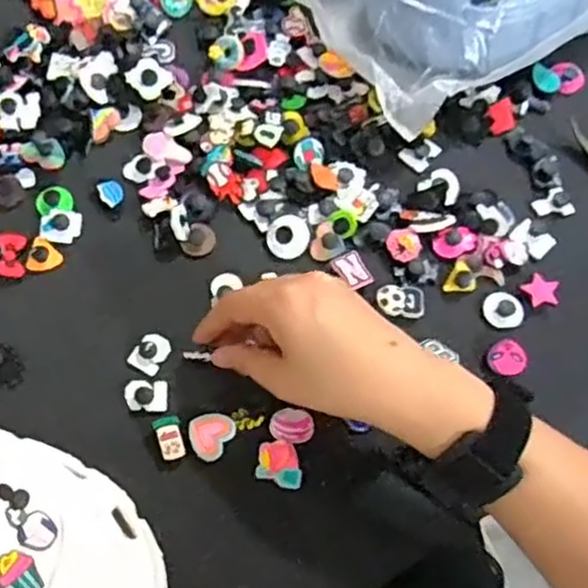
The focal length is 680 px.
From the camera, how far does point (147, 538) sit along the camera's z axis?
0.322 m

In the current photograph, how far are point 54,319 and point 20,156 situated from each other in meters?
0.119

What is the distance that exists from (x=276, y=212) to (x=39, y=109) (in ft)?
0.589

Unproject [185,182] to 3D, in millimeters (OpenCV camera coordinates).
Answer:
(-78, -74, 480)

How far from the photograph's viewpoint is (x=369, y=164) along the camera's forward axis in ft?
1.659

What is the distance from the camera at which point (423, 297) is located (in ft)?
1.528

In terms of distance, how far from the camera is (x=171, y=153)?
0.483 metres

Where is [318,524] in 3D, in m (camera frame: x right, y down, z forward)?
(0.013, 0.136, 0.384)

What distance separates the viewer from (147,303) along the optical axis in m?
0.440

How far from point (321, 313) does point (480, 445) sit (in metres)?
0.102

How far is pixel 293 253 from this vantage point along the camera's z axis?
464 millimetres

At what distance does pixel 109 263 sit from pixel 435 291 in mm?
217

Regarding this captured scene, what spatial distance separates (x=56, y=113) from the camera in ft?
1.569

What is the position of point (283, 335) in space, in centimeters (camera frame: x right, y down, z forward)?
(-0.8, 2.5, 36.4)

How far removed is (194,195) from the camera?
471 mm

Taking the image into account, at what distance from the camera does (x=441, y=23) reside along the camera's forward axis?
1.615 feet

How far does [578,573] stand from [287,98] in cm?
36.0

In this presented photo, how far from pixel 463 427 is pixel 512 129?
27.3 centimetres
